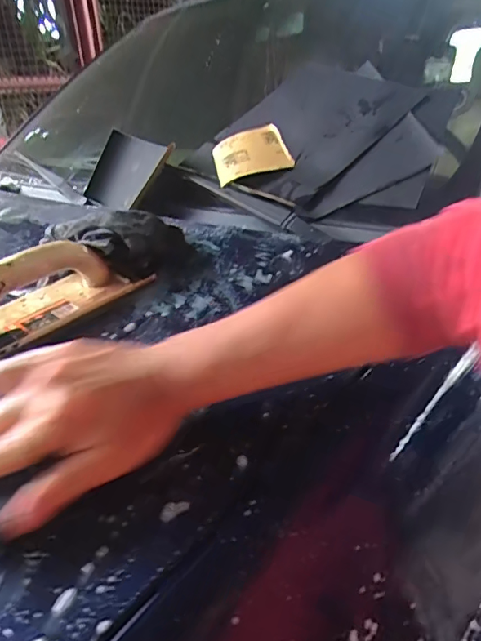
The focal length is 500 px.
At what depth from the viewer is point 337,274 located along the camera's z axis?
33.6cm

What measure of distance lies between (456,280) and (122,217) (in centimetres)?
37.7

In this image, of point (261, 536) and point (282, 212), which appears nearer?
point (261, 536)

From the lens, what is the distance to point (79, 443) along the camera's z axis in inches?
12.29

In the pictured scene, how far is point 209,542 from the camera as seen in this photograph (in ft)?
0.998

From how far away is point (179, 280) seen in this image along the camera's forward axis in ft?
1.832

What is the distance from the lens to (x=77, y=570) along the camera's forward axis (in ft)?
0.974

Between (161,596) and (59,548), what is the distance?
0.242 feet

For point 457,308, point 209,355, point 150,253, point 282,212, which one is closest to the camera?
point 457,308

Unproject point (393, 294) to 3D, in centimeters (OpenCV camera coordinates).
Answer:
(9.8, -1.7, 31.6)

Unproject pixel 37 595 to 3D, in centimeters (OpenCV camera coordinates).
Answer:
(-11.6, 15.8, 28.8)

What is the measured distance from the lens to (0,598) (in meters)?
0.289

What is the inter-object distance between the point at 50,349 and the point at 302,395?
19.4 cm

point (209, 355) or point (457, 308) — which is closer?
point (457, 308)

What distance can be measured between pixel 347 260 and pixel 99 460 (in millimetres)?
208

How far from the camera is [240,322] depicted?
1.115 ft

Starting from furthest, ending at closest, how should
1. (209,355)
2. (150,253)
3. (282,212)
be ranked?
(282,212) > (150,253) > (209,355)

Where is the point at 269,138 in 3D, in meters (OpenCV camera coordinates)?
(0.052, -0.324, 0.877)

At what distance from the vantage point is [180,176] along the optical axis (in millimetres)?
867

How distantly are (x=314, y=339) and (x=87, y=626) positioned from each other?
0.214 m

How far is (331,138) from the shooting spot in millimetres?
813
